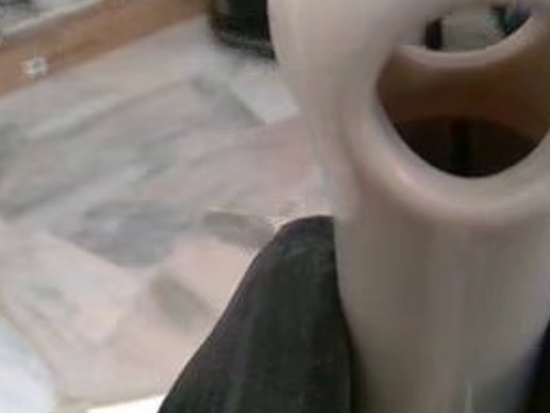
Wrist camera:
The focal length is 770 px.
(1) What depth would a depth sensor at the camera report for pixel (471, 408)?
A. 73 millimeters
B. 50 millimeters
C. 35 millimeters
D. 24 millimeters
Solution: A.
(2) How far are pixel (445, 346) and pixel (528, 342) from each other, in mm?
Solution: 8 millimeters.
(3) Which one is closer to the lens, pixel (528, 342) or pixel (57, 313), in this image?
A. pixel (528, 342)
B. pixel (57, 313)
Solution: A.
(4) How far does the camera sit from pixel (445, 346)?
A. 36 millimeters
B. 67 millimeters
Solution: B.
